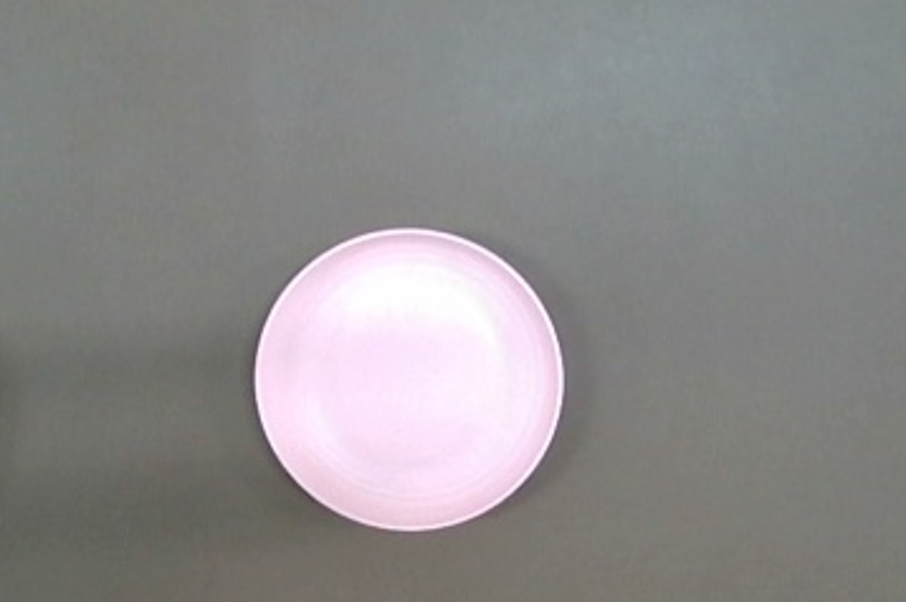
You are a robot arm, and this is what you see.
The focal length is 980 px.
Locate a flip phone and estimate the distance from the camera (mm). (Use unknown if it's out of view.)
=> unknown
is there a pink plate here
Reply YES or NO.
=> YES
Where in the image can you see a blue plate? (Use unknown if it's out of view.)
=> unknown
